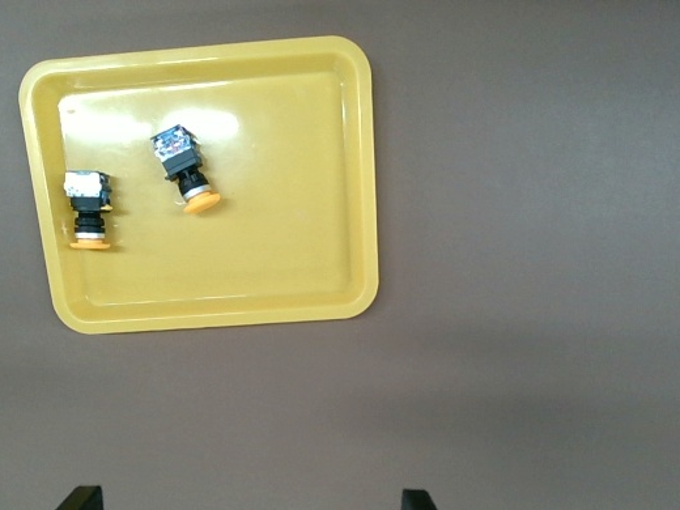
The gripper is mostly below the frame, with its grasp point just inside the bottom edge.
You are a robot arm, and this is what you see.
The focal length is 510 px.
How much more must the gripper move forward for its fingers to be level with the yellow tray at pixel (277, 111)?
14.4 inches
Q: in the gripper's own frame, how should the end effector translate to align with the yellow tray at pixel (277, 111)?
Right 0.0 inches and up 8.7 inches
